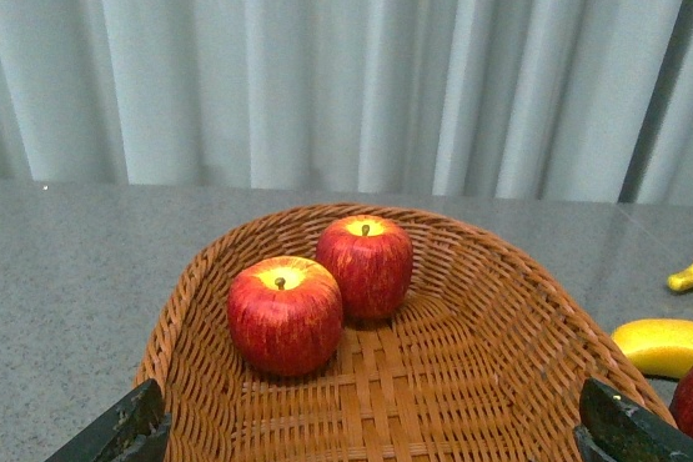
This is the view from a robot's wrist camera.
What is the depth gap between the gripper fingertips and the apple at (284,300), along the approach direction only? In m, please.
~0.161m
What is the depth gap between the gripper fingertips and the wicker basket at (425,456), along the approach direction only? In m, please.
~0.104m
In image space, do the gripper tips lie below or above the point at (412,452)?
above
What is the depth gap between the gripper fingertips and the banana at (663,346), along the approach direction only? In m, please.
~0.184m
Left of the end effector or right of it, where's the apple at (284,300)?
left
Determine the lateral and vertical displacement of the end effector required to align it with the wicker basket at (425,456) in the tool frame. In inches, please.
1.9in to the right; 5.6in down
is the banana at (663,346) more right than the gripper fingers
yes
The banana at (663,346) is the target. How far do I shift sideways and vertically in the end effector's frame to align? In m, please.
0.220m to the right; 0.131m down
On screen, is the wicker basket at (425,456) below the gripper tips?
yes
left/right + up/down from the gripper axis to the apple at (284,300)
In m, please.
0.028m to the left; 0.080m down
